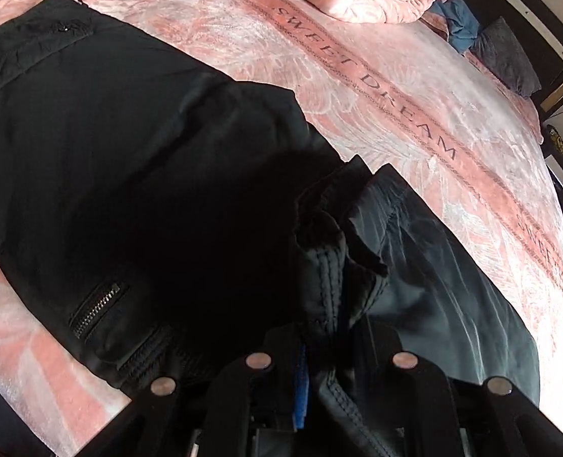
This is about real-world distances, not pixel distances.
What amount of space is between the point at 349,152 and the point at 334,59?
21.5cm

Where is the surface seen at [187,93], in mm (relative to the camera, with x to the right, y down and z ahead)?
(-76, -103, 217)

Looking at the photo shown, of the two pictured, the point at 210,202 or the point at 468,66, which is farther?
the point at 468,66

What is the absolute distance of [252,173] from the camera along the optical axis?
0.20 metres

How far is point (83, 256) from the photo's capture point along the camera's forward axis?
0.455ft

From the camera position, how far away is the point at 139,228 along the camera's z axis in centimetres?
15.7

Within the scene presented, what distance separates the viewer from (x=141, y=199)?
0.541ft

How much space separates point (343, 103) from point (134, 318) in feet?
1.14

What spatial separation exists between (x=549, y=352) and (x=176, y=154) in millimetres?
539

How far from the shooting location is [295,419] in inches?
2.48

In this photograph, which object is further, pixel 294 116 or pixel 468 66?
pixel 468 66

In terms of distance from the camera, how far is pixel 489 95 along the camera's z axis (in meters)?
0.84

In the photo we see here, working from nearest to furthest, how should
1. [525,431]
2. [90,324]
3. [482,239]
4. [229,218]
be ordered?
[525,431] → [90,324] → [229,218] → [482,239]

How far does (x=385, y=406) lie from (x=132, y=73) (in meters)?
0.26

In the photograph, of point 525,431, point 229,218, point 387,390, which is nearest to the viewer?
point 525,431

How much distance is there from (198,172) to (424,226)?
174 millimetres

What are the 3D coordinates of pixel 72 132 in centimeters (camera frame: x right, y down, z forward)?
(-14.4, -6.3, 16.7)

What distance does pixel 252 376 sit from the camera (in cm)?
7.2

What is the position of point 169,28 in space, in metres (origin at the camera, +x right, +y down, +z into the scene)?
(-0.151, -0.246, 0.312)

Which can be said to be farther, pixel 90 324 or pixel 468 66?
pixel 468 66

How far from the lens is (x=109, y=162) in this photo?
169mm

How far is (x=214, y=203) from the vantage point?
0.594 feet

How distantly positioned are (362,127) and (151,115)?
25.5 cm
